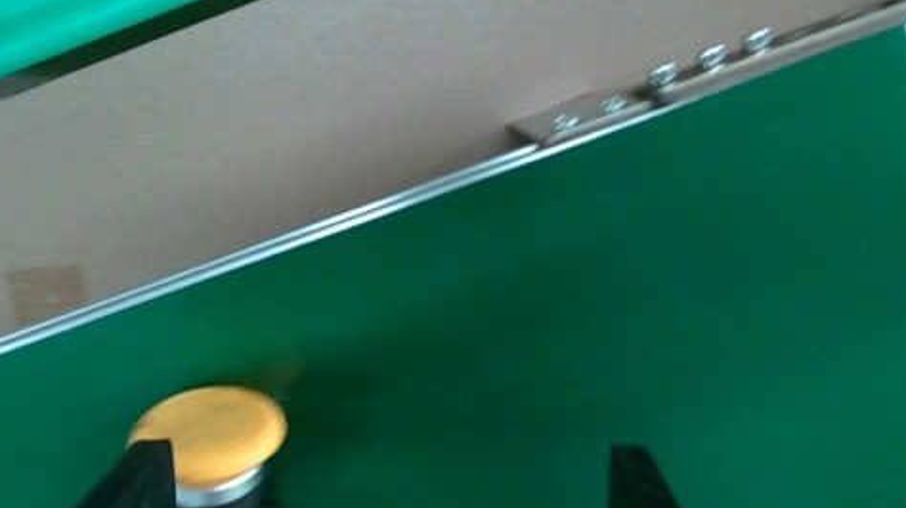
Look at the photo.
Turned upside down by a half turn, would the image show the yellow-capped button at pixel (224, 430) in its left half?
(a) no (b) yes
(a) no
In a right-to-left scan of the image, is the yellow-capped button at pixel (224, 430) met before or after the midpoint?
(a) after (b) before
(a) after
